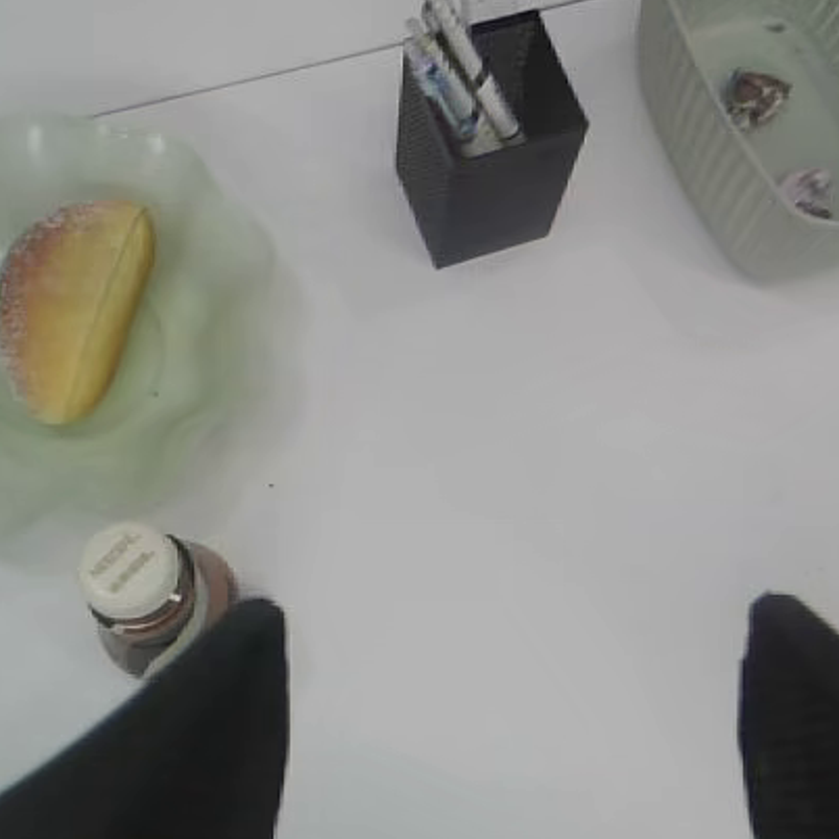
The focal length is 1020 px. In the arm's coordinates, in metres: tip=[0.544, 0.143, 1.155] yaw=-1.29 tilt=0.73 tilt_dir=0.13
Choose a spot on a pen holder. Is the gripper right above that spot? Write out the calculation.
Pen holder: pixel (478, 205)
Going straight down, the gripper lands at: (389, 750)
Error right in the image ≈ 0.030 m
Error up in the image ≈ 0.263 m
Image right, in the arm's axes = (cos(yaw), sin(yaw)) = (cos(-1.29), sin(-1.29)) = (0.277, -0.961)
Image up, in the arm's axes = (-sin(yaw), cos(yaw)) = (0.961, 0.277)
Move = error right · image right + error up · image up = 0.030 · (0.277, -0.961) + 0.263 · (0.961, 0.277) = (0.261, 0.044) m
New position = tip + move = (0.544, 0.143) + (0.261, 0.044) = (0.805, 0.187) m
Length of the move = √(0.261² + 0.044²) = 0.265 m
Lined up (within 0.02 m)? 0.265 ≥ 0.02, so no
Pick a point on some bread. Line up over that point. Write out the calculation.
Bread: pixel (74, 272)
Going straight down, the gripper lands at: (389, 750)
Error right in the image ≈ -0.161 m
Error up in the image ≈ 0.211 m
Image right, in the arm's axes = (cos(yaw), sin(yaw)) = (cos(-1.29), sin(-1.29)) = (0.277, -0.961)
Image up, in the arm's axes = (-sin(yaw), cos(yaw)) = (0.961, 0.277)
Move = error right · image right + error up · image up = -0.161 · (0.277, -0.961) + 0.211 · (0.961, 0.277) = (0.158, 0.213) m
New position = tip + move = (0.544, 0.143) + (0.158, 0.213) = (0.702, 0.356) m
Length of the move = √(0.158² + 0.213²) = 0.265 m
Lined up before the move (within 0.02 m)? 0.265 ≥ 0.02, so no
